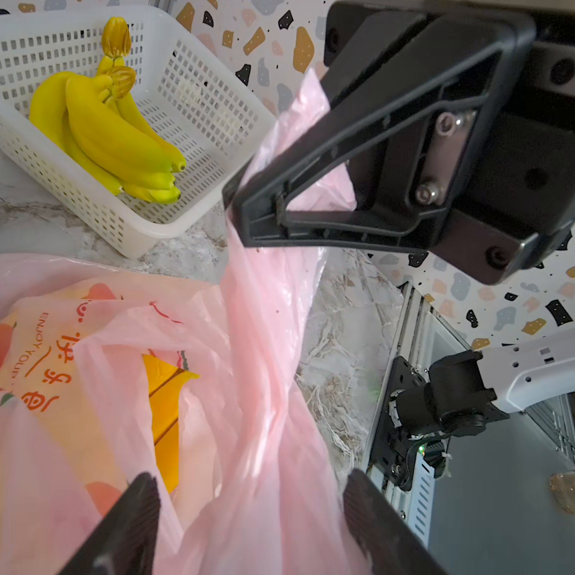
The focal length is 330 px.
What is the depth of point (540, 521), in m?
0.59
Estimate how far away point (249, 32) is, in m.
0.62
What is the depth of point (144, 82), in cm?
53.1
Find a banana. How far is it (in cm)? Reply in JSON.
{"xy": [118, 147], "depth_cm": 34.7}
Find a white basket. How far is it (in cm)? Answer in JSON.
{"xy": [3, 52], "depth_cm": 33.3}
